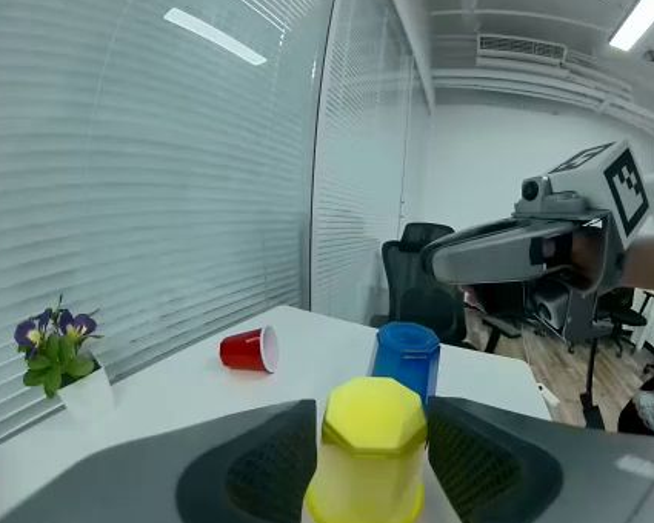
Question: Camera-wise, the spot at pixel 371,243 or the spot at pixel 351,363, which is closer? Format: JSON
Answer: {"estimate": "spot at pixel 351,363"}

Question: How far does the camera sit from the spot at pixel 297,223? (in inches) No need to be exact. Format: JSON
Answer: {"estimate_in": 27}

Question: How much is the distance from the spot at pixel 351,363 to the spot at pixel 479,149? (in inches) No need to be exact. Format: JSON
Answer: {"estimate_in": 109}

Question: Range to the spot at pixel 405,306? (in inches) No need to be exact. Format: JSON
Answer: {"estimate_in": 45}

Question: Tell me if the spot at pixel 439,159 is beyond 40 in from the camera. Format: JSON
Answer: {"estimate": true}

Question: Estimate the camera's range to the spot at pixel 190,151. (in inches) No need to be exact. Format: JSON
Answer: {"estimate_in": 15}

